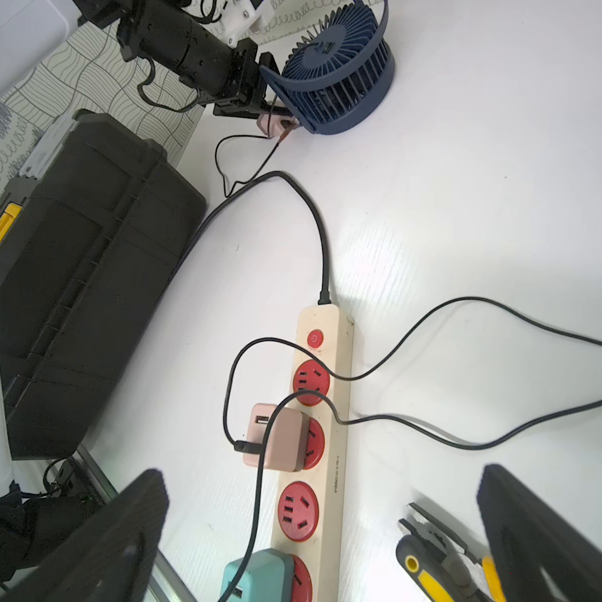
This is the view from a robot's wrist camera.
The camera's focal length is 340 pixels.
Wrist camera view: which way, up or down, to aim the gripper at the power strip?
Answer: down
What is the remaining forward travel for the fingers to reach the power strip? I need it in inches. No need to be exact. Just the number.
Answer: 4
